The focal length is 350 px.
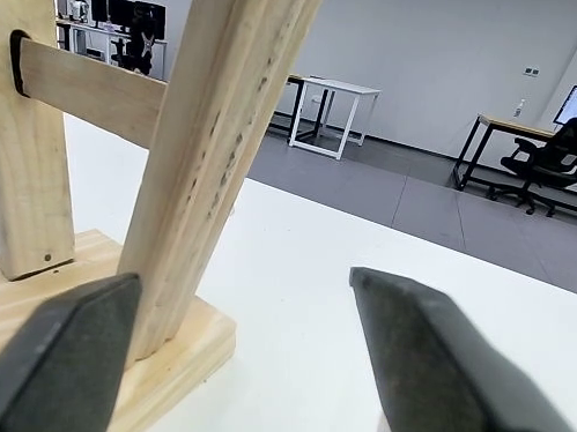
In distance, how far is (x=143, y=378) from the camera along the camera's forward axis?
5.86 inches

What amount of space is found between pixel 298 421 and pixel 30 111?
0.693ft

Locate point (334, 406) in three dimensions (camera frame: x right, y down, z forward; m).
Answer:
(0.026, 0.109, 0.197)

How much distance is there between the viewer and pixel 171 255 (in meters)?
0.13

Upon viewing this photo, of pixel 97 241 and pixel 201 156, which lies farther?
pixel 97 241

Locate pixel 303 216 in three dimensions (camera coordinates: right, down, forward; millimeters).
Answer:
(17, 1, 416)

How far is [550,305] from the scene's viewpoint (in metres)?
0.36

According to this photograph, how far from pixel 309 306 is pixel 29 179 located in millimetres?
202

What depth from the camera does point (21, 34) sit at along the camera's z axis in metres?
0.15

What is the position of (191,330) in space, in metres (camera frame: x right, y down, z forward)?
(-0.051, 0.061, 0.178)

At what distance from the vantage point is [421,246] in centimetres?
41.4

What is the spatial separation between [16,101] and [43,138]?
0.067 feet

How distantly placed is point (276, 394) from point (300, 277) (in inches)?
4.82

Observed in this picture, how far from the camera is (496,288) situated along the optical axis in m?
0.37

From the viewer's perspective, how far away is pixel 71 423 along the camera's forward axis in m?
0.06

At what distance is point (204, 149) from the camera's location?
109 mm

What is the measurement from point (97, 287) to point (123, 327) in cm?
1.3

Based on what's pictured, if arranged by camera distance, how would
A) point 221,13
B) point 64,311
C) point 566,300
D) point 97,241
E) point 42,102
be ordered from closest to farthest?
point 64,311
point 221,13
point 42,102
point 97,241
point 566,300

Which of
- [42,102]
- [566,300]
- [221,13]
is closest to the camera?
[221,13]

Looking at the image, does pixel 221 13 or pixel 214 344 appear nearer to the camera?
pixel 221 13

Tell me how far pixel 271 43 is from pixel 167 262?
0.08 meters

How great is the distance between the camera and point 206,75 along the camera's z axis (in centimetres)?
9.9

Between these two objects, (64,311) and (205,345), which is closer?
(64,311)
